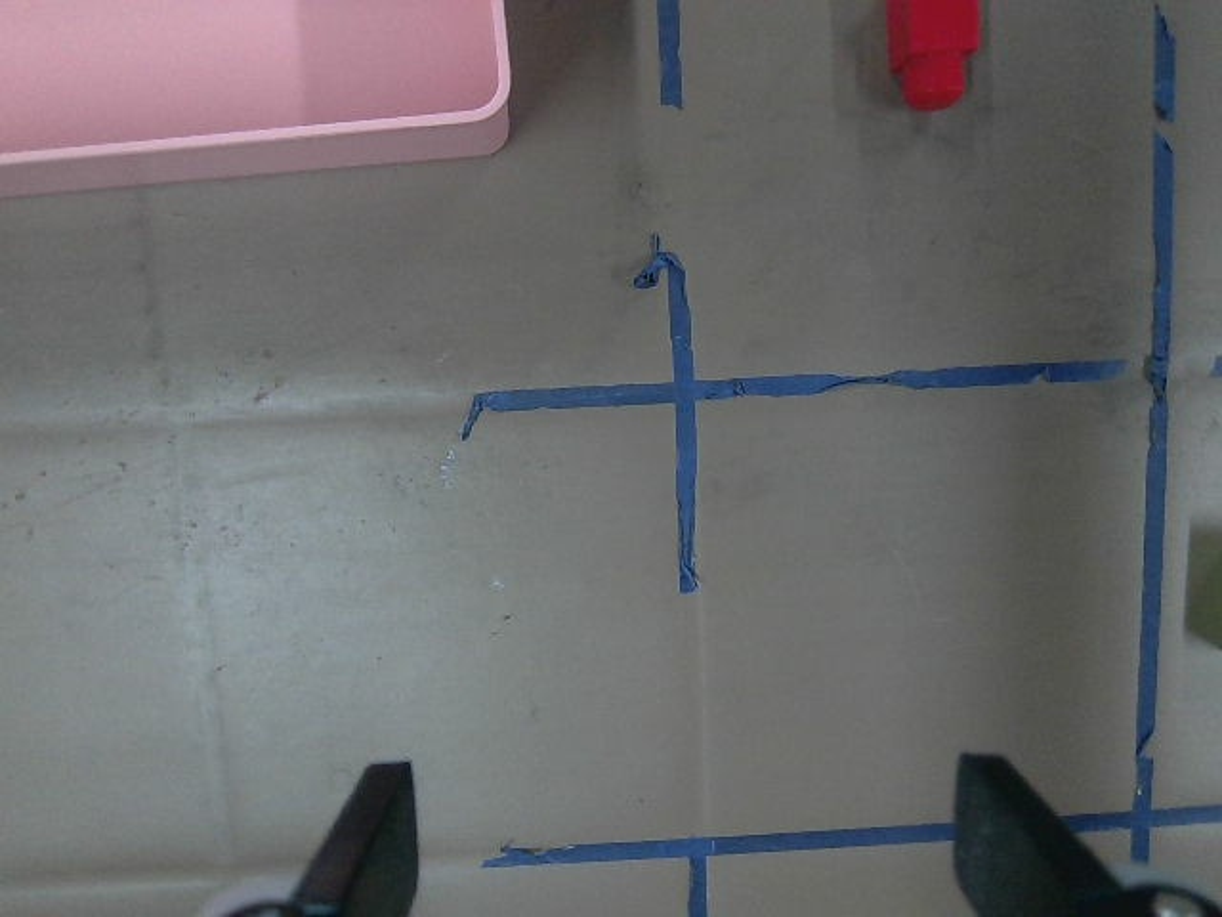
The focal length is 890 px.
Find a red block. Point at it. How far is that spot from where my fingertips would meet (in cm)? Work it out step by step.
Where the fingertips would meet: at (680, 778), depth ≈ 16.0 cm
Red block: at (936, 33), depth ≈ 38.8 cm
Forward = object depth − fingertip depth = 38.8 − 16.0 = 22.8 cm
Right of the fingertips ≈ 12.9 cm
Down from the fingertips ≈ -24.4 cm
Total distance = √(forward² + right² + down²) = √(22.8² + 12.9² + (-24.4)²) = 35.8 cm
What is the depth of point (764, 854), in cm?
47.1
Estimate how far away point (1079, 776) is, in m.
0.470
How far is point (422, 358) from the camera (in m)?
0.433
